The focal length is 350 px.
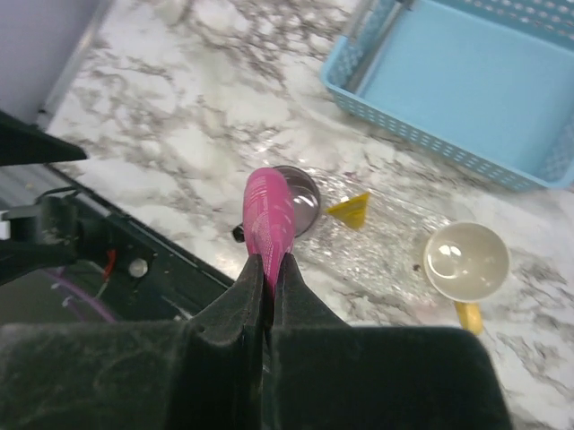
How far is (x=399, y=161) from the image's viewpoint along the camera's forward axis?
0.473 metres

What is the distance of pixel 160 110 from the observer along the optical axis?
1.864 feet

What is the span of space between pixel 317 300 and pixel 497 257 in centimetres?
32.7

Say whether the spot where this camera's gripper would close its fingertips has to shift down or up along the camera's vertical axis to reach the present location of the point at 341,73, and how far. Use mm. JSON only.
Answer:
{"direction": "up", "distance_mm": 207}

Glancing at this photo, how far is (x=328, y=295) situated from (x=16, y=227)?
15.84 inches

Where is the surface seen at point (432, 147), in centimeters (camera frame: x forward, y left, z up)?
(43.9, -17.9, 8.8)

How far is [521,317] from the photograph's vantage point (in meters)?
0.420

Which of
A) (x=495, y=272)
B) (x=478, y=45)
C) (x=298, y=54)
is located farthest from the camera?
(x=298, y=54)

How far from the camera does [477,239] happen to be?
0.369 m

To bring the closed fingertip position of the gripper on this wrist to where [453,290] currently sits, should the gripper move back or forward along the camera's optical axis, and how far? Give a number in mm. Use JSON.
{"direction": "forward", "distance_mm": 232}

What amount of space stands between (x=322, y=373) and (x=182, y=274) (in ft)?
1.733

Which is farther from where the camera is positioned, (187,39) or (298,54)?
(187,39)

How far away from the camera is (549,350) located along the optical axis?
410mm

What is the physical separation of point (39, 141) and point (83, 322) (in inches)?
14.84

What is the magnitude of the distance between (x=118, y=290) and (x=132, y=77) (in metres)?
0.354

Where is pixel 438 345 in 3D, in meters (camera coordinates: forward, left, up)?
(0.033, -0.014, -0.012)

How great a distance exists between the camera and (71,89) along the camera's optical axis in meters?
0.617

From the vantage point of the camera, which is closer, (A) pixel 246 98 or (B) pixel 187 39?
(A) pixel 246 98

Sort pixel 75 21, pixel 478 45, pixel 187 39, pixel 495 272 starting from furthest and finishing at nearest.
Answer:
pixel 75 21 > pixel 187 39 > pixel 478 45 > pixel 495 272

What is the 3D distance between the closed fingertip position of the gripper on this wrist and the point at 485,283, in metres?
0.297

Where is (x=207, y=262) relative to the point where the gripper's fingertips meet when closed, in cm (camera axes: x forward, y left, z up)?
(37.2, 11.6, -4.6)

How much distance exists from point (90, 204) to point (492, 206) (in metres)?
0.602

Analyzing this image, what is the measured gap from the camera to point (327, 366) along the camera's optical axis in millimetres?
32

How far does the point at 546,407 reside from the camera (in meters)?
0.405

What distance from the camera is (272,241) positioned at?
5.66 inches

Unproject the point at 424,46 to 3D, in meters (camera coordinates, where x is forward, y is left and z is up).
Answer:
(0.478, -0.185, 0.236)

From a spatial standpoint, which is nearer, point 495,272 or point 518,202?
point 495,272
